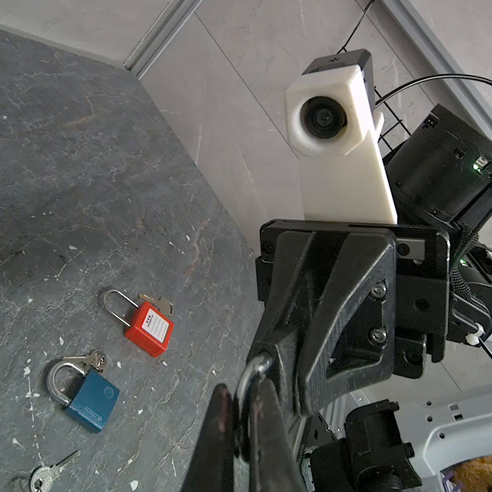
**Turn the image a quarter turn anticlockwise: which of the red padlock @ x=151, y=328 or the blue padlock @ x=92, y=404 is then nearer the right-hand edge?
A: the blue padlock
B: the red padlock**
A

**To push the red padlock @ x=151, y=328 away from the small key @ x=45, y=474, which side of the red padlock @ x=151, y=328 does my hand go on, right or left, from the camera's view?
A: right
B: left**
B

**A point one quarter of the way from the red padlock @ x=151, y=328 toward the small key @ x=45, y=474 lies on which side of the red padlock @ x=151, y=328, left or right?
A: right
B: left**
B

**If you push the blue padlock @ x=92, y=404 sideways from its right side, as seen from the camera, does it move away from the gripper or toward the gripper?
A: away from the gripper
B: toward the gripper**
A

